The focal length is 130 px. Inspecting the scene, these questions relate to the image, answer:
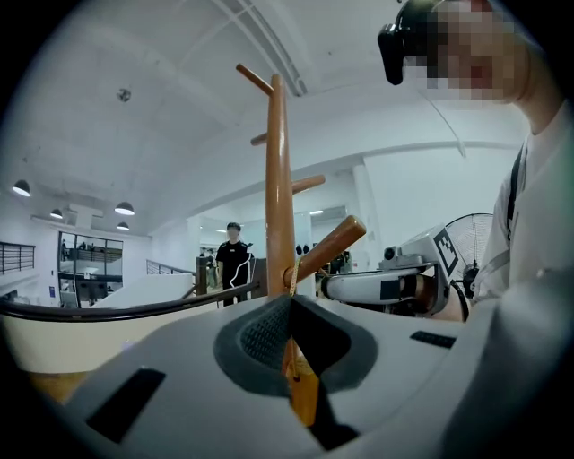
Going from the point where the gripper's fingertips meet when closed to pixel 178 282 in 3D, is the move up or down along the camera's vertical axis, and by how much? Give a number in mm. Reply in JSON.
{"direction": "down", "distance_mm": 880}

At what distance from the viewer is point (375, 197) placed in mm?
1024

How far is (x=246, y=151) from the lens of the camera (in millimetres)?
1770

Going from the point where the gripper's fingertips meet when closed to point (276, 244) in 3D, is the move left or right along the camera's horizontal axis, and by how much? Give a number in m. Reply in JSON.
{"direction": "left", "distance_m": 0.020}

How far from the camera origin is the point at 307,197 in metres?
3.380

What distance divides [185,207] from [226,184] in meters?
1.404

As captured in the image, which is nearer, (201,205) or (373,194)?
(373,194)

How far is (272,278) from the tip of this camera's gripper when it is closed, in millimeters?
39

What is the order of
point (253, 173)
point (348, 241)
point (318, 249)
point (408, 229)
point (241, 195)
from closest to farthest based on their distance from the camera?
point (348, 241) < point (318, 249) < point (408, 229) < point (253, 173) < point (241, 195)

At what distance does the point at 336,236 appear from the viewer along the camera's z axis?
9.4 cm

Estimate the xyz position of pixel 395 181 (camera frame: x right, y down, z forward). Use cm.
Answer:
(91.7, -39.9, 95.8)

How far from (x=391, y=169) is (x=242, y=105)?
239.8cm

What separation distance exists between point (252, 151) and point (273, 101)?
1.797 metres

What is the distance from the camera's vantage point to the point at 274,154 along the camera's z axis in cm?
16.1

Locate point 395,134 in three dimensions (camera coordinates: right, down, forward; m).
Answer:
(1.009, -0.882, 0.934)

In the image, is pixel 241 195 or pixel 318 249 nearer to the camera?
pixel 318 249

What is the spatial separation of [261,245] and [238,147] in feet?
8.833

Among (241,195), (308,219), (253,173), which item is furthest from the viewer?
(308,219)

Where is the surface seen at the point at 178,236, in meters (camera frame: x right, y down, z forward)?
(-2.921, 0.226, 3.004)

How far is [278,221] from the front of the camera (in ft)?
0.478

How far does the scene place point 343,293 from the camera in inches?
4.98

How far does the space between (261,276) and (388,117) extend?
2.206 meters

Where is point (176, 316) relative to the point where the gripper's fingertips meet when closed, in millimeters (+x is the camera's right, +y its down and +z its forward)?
(-724, 518, 512)

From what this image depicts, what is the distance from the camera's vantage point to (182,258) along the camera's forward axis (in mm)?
2791

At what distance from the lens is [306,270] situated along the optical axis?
11.8 centimetres

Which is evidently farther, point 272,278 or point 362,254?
point 362,254

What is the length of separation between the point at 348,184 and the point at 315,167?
7.027ft
